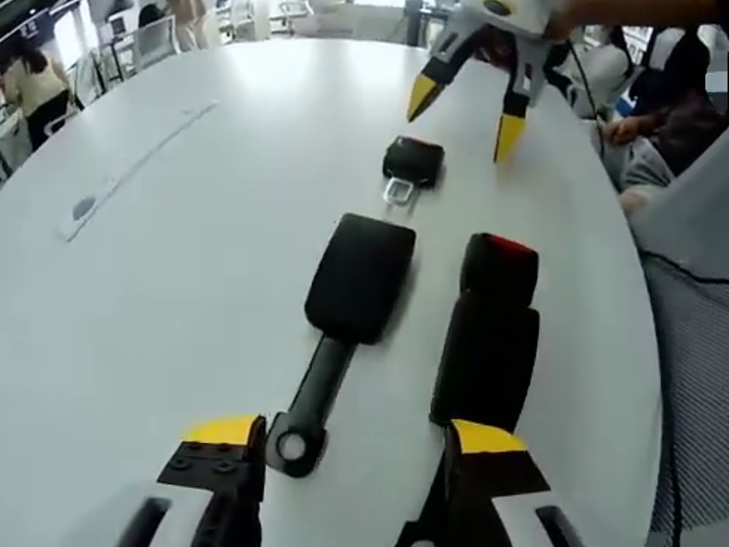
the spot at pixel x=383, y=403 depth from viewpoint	16.4 centimeters
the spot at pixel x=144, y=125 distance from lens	36.7 centimeters
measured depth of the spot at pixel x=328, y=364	16.9 centimeters
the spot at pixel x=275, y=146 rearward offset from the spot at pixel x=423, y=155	4.3 centimeters
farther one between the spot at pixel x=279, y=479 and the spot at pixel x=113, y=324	The spot at pixel x=113, y=324
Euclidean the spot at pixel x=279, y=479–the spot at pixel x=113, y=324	16.1 centimeters
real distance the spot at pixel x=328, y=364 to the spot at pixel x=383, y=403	3.7 centimeters
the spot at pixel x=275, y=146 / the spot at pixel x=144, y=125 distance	27.4 centimeters
